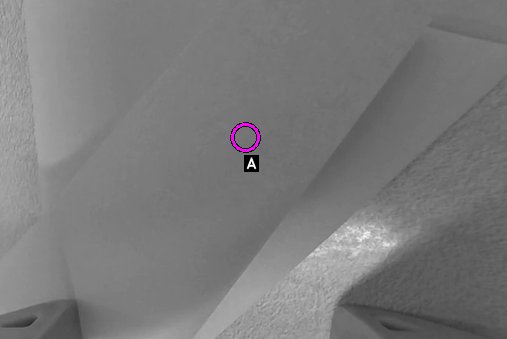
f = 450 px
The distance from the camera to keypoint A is 72 millimetres.
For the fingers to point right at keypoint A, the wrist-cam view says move up.
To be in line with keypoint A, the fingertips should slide 5 millimetres right.
